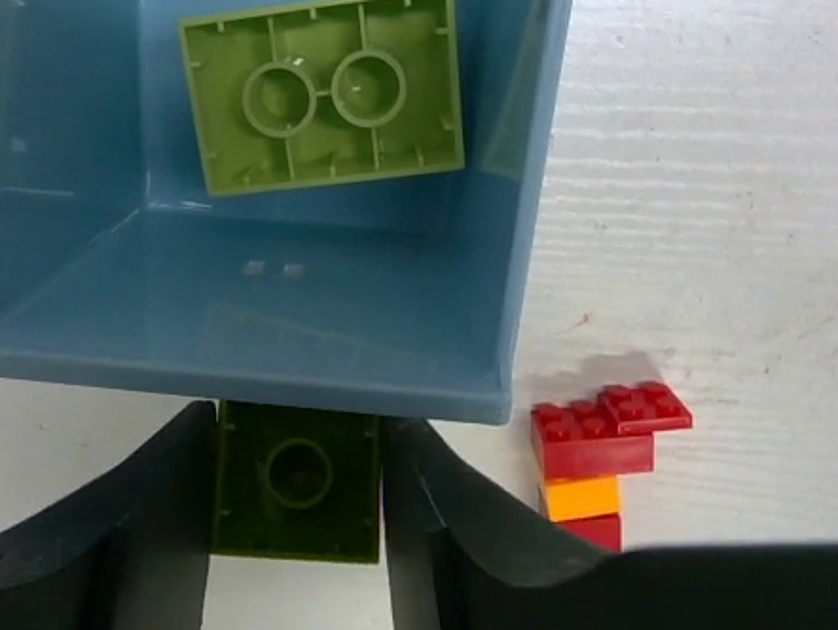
the medium-blue bin seen at (363,295) ↔ the green brick seen at (319,92) distance	4 cm
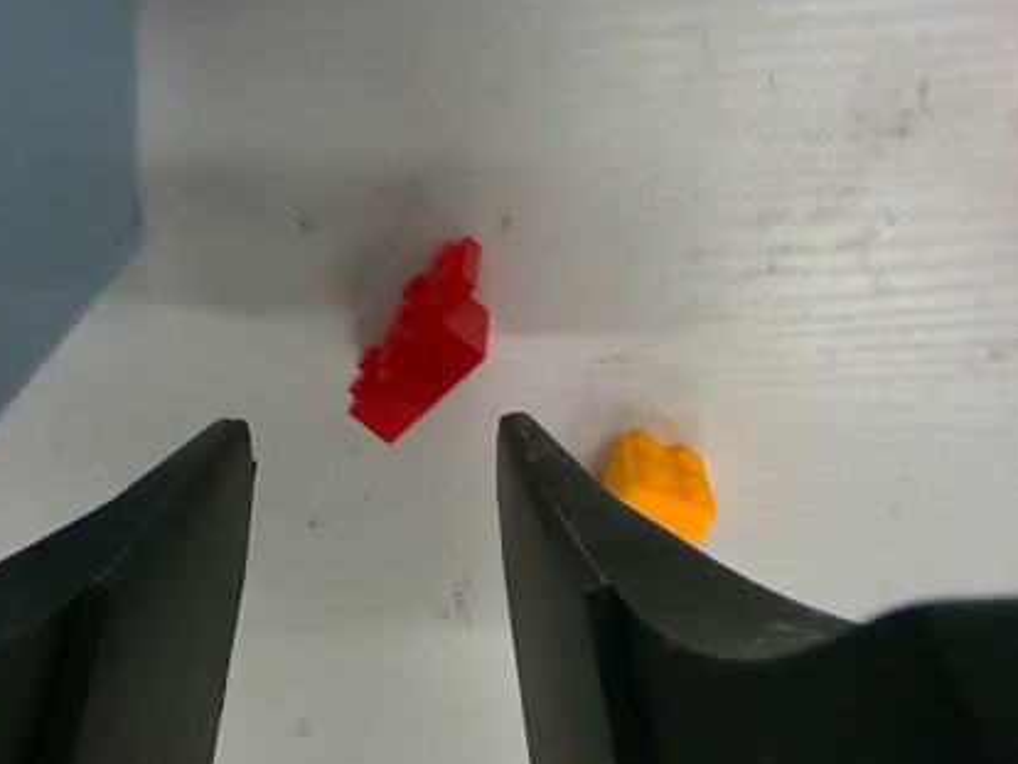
the red lego seen at (438,335) ↔ the orange brick seen at (662,482) distance	5 cm
